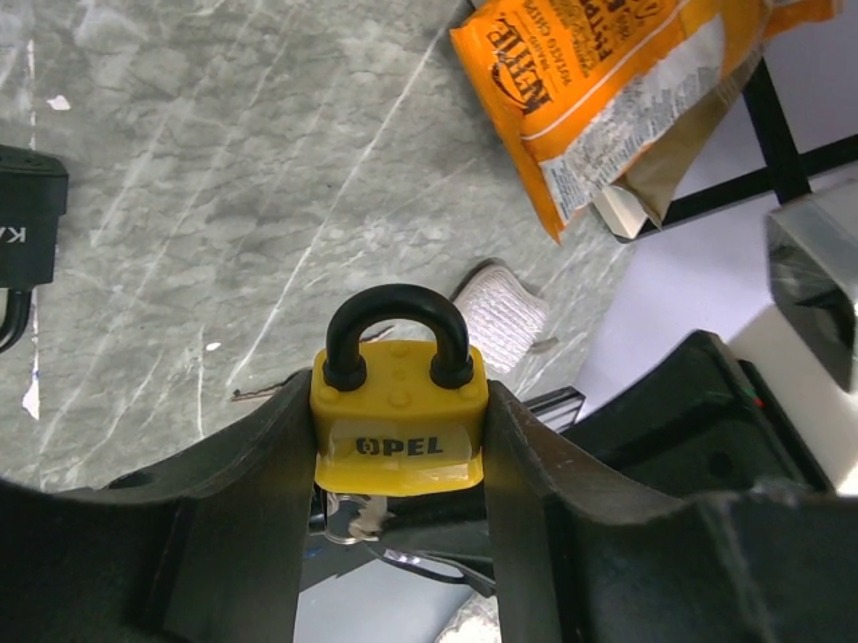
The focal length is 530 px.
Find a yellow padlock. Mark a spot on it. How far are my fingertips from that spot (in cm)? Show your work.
Where the fingertips would meet: at (406, 387), depth ≈ 14.9 cm
Yellow padlock: at (397, 407), depth ≈ 12.4 cm
Forward = object depth − fingertip depth = 12.4 − 14.9 = -2.5 cm
Right of the fingertips ≈ -0.1 cm
Down from the fingertips ≈ 0.2 cm
Straight-line distance = √(forward² + right² + down²) = √((-2.5)² + (-0.1)² + 0.2²) = 2.5 cm
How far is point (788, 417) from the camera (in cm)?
15.0
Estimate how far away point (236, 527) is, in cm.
7.5
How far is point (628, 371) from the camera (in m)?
0.702
